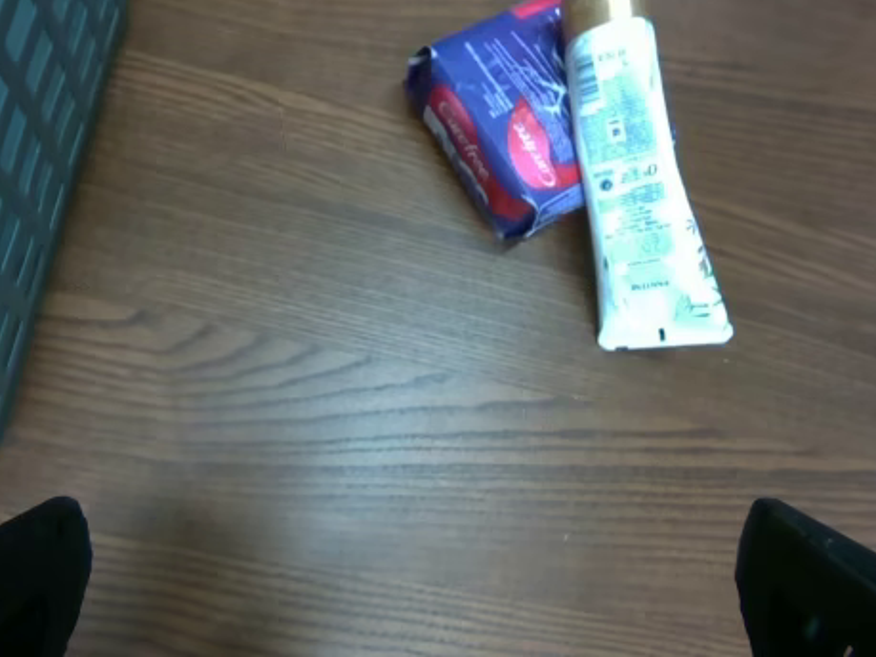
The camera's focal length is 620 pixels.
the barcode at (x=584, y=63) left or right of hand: Right.
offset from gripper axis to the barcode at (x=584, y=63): 10.1cm to the right, 4.6cm up.
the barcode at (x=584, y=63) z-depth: 34.5cm.
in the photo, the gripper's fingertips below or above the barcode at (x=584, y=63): Below.
